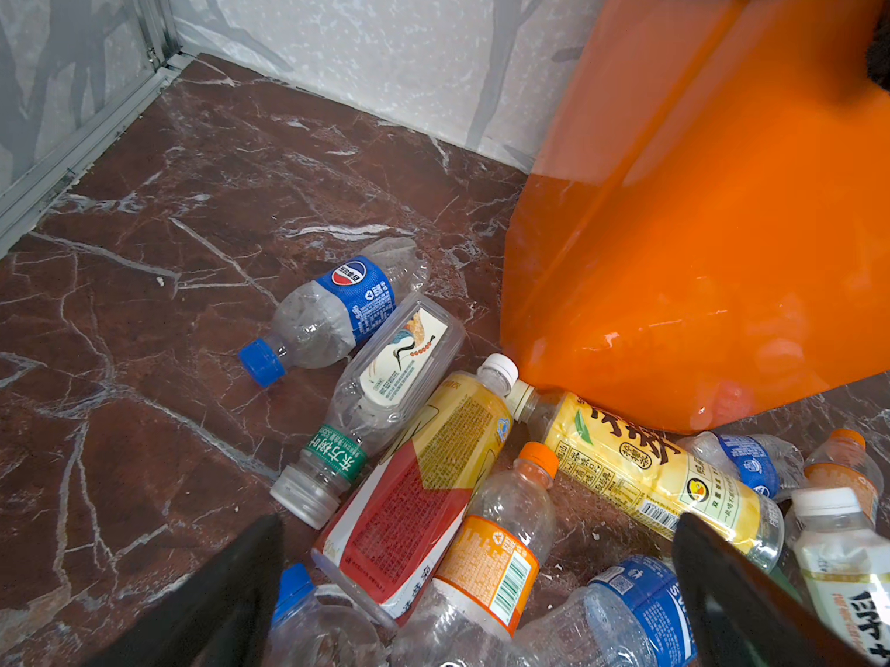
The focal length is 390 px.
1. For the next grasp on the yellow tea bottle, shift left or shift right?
right
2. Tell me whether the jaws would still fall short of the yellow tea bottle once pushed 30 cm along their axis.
no
